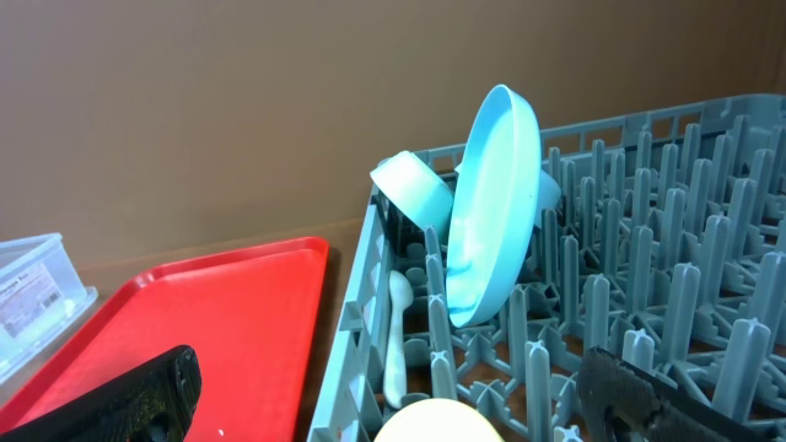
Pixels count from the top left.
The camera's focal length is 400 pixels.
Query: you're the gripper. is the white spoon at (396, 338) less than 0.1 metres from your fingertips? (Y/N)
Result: N
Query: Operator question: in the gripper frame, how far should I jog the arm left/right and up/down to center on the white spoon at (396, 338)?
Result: right 0.004 metres, down 0.148 metres
